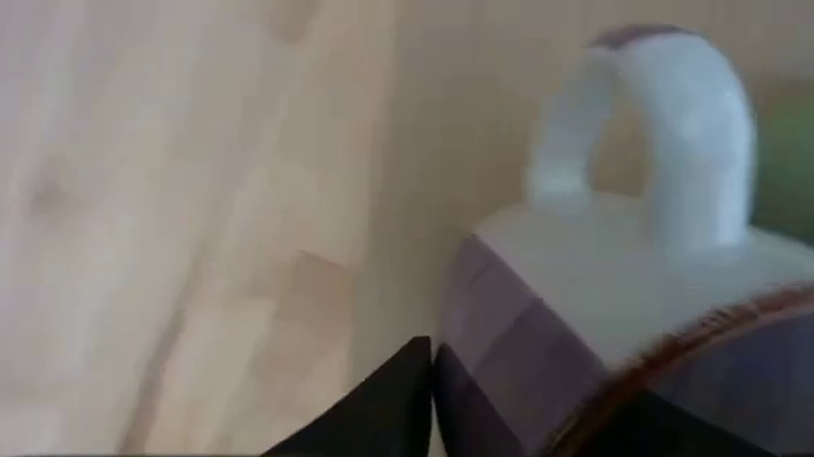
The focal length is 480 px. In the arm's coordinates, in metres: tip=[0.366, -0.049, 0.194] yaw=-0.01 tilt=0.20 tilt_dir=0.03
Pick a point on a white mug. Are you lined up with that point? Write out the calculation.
White mug: at (624, 296)
Going straight down, the gripper lands at: (490, 351)
Gap right in the image: about 0.015 m
Gap up in the image: about 0.023 m
Image right, in the arm's axes = (cos(yaw), sin(yaw)) = (cos(-0.01), sin(-0.01)) = (1.000, -0.010)
Image up, in the arm's axes = (-sin(yaw), cos(yaw)) = (0.010, 1.000)
Move = gap right * image right + gap up * image up = 0.015 * (1.000, -0.010) + 0.023 * (0.010, 1.000) = (0.015, 0.023) m
Goal = tip + move = (0.366, -0.049) + (0.015, 0.023) = (0.381, -0.026) m
Distance to move = sqrt(0.015^2 + 0.023^2) = 0.027 m
Lined up (within 0.02 m)? 0.027 >= 0.02, so no
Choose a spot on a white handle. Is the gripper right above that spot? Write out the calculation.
White handle: at (707, 198)
Going straight down, the gripper lands at: (490, 351)
Gap right in the image: about 0.033 m
Gap up in the image: about 0.038 m
Image right, in the arm's axes = (cos(yaw), sin(yaw)) = (cos(-0.01), sin(-0.01)) = (1.000, -0.010)
Image up, in the arm's axes = (-sin(yaw), cos(yaw)) = (0.010, 1.000)
Move = gap right * image right + gap up * image up = 0.033 * (1.000, -0.010) + 0.038 * (0.010, 1.000) = (0.033, 0.038) m
Goal = tip + move = (0.366, -0.049) + (0.033, 0.038) = (0.399, -0.011) m
Distance to move = sqrt(0.033^2 + 0.038^2) = 0.050 m
Lined up (within 0.02 m)? 0.050 >= 0.02, so no
